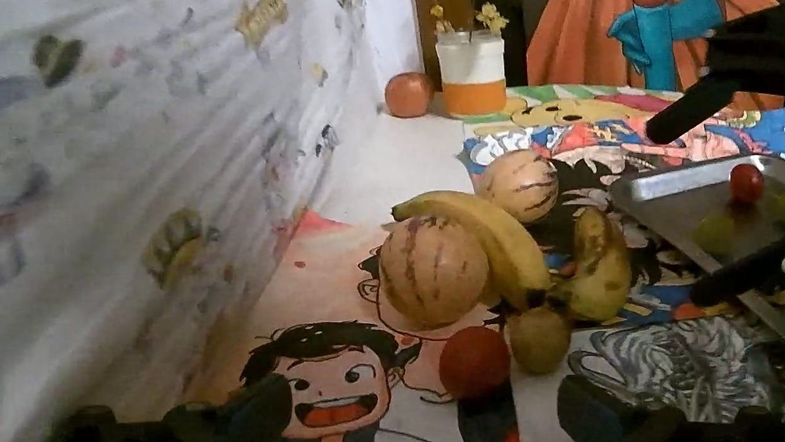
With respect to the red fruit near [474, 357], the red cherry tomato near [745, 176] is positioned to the right in the frame.
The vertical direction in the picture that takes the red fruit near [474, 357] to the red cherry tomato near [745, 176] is up.
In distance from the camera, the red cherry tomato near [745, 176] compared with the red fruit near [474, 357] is farther.
